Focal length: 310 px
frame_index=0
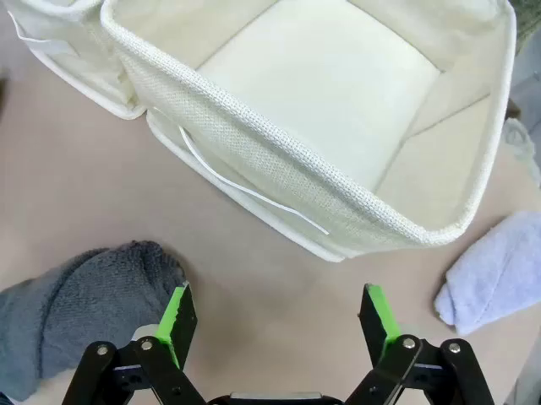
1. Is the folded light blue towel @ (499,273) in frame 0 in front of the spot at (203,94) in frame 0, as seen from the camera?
No.
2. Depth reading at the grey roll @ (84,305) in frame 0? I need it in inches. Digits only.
8.0
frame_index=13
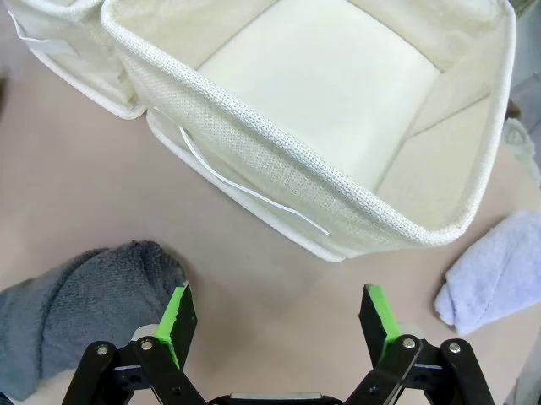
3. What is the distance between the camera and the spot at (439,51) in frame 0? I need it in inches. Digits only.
11.1
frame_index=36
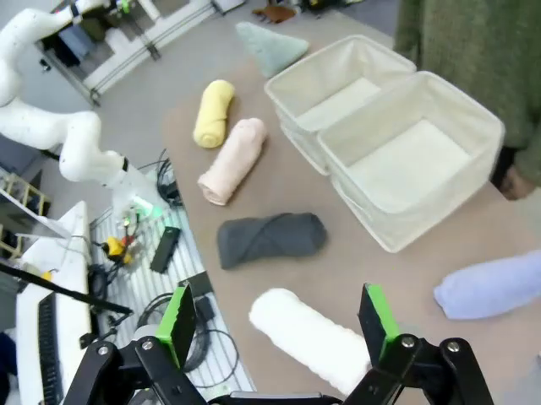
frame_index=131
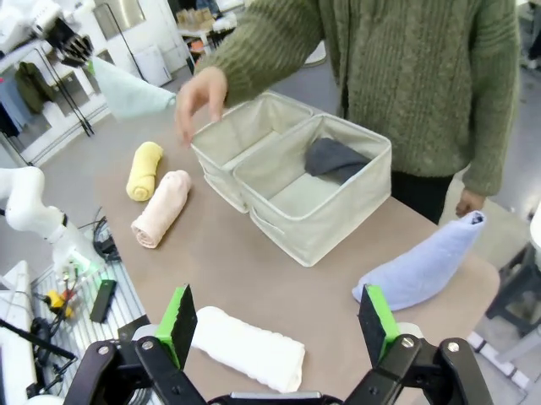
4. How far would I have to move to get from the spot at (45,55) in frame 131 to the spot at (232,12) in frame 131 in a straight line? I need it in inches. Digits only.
100.3
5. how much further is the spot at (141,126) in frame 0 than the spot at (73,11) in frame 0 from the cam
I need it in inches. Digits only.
5.3
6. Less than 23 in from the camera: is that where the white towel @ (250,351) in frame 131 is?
Yes.
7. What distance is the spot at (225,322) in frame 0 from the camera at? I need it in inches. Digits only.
9.4
